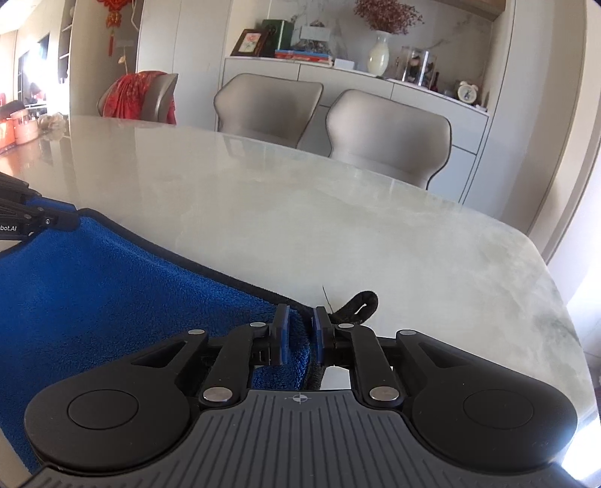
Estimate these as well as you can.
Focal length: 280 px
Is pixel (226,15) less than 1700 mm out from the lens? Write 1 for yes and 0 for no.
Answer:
1
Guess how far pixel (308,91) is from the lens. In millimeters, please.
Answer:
944 mm
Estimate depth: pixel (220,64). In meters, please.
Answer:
1.171 m
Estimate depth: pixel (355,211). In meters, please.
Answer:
0.333 m
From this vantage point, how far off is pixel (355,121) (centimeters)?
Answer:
92.8 cm
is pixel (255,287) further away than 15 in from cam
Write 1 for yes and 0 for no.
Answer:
0
